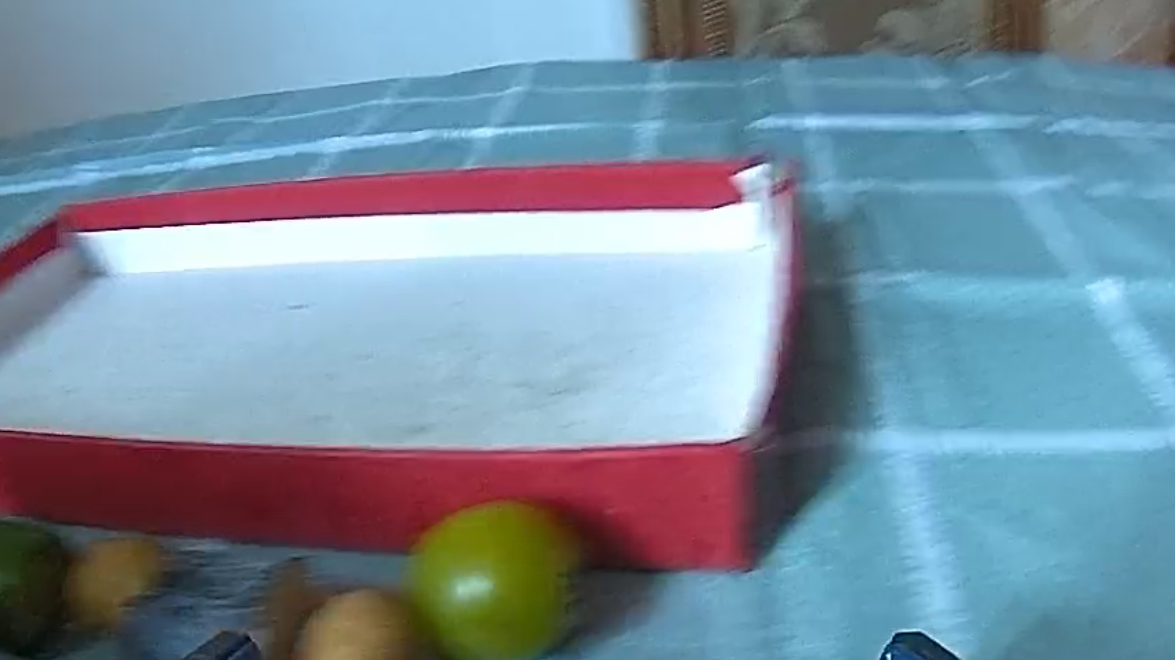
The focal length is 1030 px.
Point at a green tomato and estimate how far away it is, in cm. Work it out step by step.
Position in the image: (493, 573)
Edges: (429, 629), (572, 534)
Size in pixels = sqrt((572 - 429)^2 + (629 - 534)^2) = 172 px
Physical size: about 3.5 cm
Distance = focal length * physical size / size in pixels = 1030 * 3.5 / 172 = 21.0 cm
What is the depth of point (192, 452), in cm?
23.7
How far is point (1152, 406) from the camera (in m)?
0.272
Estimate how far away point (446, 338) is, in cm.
34.7
